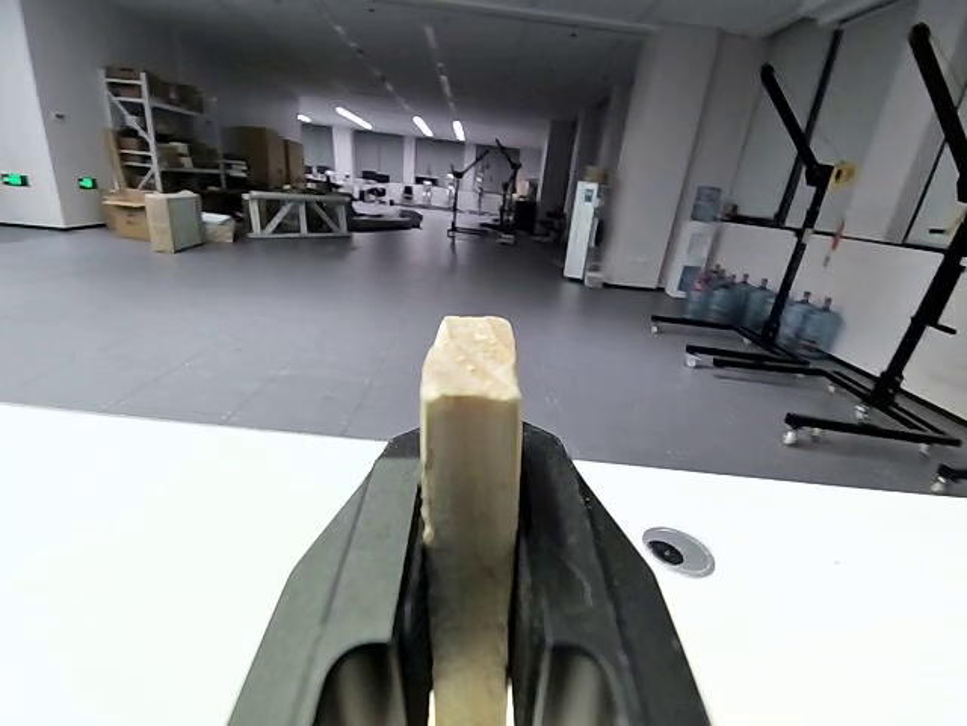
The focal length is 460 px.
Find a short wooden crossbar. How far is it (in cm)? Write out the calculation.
Pixel: (469, 454)
Edge pixels: (422, 521), (517, 521)
Apparent size = 517 - 422 = 95 px
Real size ≈ 1.3 cm
Distance from the camera = focal length · real size / apparent size = 460 · 1.3 / 95 = 6.3 cm
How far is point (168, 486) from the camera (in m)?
0.404
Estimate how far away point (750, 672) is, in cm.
29.8
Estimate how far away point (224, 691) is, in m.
0.254
